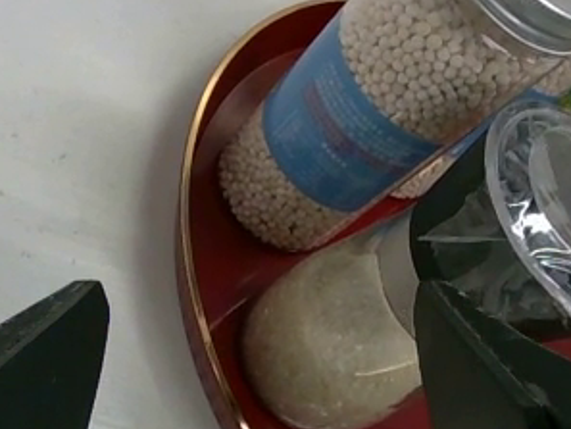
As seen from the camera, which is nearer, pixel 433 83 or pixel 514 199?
pixel 514 199

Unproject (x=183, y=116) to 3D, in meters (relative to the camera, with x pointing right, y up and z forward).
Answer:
(-0.042, 0.041, 0.312)

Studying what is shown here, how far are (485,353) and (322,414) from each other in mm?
161

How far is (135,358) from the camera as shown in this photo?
0.253 meters

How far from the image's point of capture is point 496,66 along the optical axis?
208 millimetres

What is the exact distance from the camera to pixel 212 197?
0.976 feet

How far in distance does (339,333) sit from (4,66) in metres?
0.157

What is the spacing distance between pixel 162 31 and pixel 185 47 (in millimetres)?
12

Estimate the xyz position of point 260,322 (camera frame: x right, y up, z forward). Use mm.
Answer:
(-9, -38, 264)

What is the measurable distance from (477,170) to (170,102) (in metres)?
0.165

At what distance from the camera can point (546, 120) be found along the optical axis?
7.66 inches

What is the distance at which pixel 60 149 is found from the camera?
0.274 m

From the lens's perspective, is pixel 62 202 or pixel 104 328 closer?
pixel 104 328

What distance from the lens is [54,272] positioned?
9.91 inches

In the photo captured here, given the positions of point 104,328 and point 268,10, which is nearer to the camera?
point 104,328

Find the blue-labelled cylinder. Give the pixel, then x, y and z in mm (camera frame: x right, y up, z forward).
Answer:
[393, 79], at (32, 40, 221)

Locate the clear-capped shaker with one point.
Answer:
[345, 339]

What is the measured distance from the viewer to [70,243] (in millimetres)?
259

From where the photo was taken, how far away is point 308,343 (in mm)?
246
